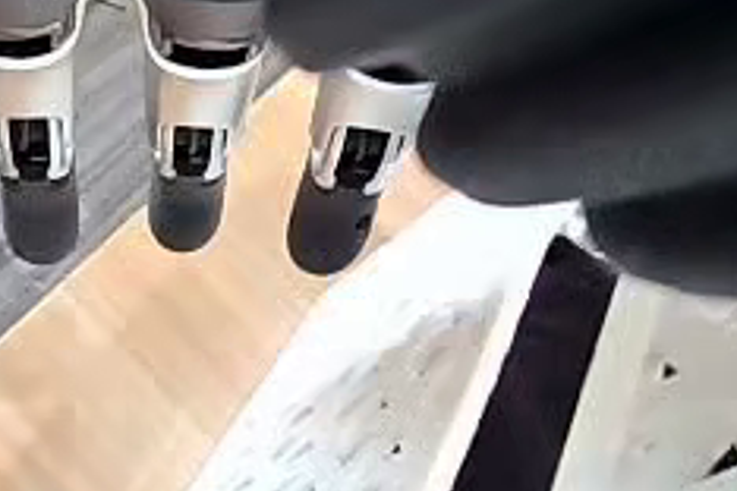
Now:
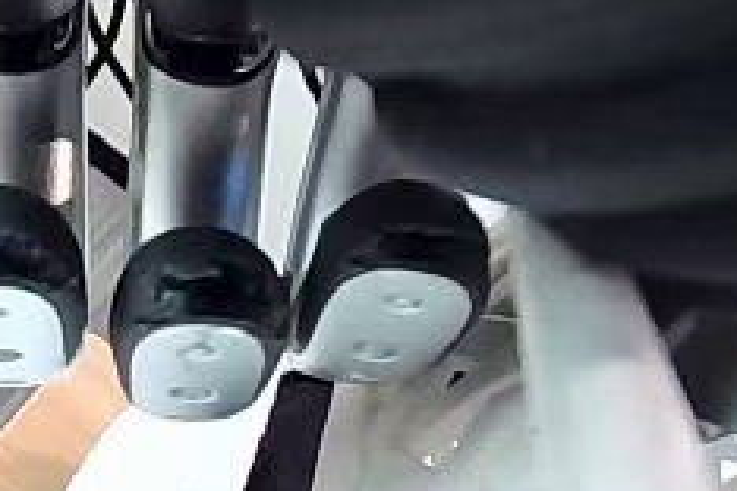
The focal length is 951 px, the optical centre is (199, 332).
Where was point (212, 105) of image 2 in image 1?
moved
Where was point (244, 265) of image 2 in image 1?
moved
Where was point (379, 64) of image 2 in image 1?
on the gripper
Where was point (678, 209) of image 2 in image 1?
on the gripper
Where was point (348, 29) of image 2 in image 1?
on the gripper
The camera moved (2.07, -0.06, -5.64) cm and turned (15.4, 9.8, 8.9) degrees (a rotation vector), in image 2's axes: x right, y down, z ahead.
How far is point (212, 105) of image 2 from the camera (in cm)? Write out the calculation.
Same point in image 1: it moved, so can't triangulate
Depth by eye ≈ 10.4 cm
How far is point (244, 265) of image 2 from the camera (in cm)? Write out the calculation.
Same point in image 1: it moved, so can't triangulate
Depth by eye ≈ 9.5 cm
